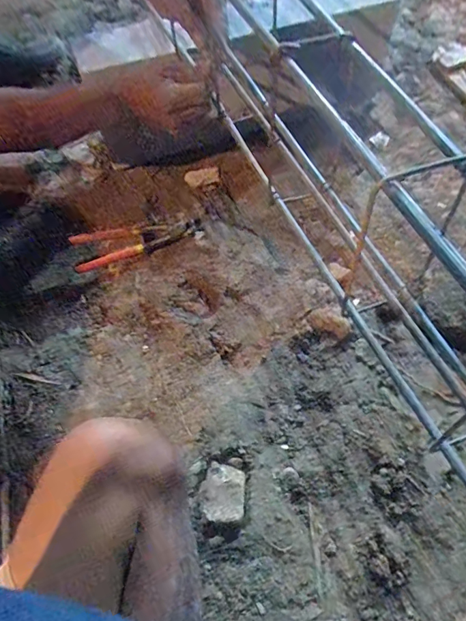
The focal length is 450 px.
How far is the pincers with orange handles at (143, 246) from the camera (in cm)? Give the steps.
Endpoints: (71, 244), (200, 220)
Real span: about 23.6 cm
Span in the image = sqrt((200 - 71)^2 + (244 - 220)^2) = 131 px
Distance = focal length * real span / span in the image = 450 * 23.6 / 131 = 81.1 cm
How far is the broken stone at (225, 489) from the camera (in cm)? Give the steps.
Endpoints: (216, 462), (216, 523)
Real span: about 8.3 cm
Span in the image = 523 - 462 = 61 px
Distance = focal length * real span / span in the image = 450 * 8.3 / 61 = 61.2 cm
